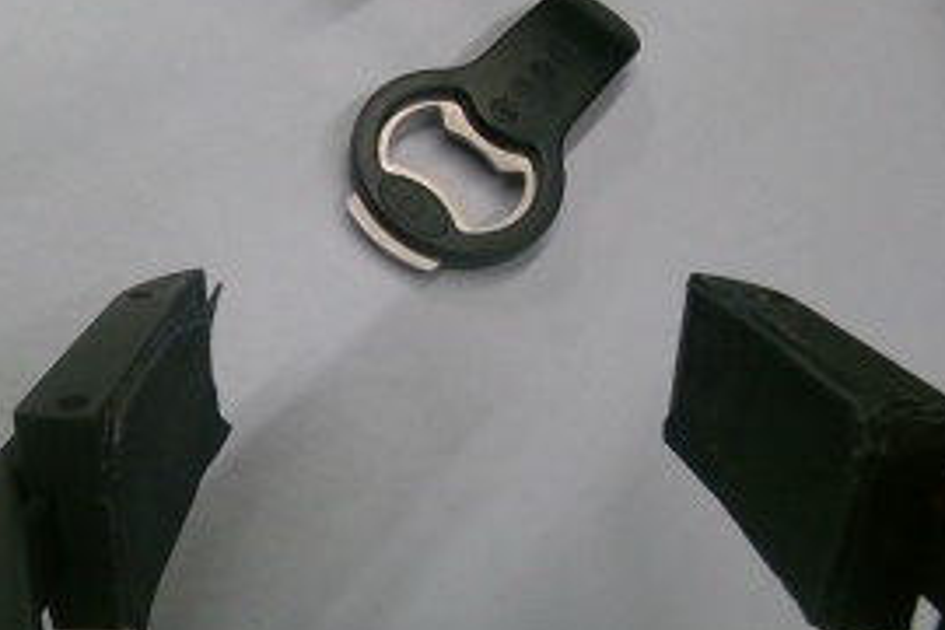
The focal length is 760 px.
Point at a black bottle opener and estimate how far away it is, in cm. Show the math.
Pixel: (509, 99)
Edges: (399, 81), (562, 163)
Size in pixels = √((562 - 399)² + (163 - 81)²) = 182 px
True size ≈ 4.0 cm
Distance from the camera = focal length · true size / size in pixels = 760 · 4.0 / 182 = 16.7 cm
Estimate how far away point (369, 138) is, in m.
0.160
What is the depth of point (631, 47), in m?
0.191
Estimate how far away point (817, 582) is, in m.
0.075
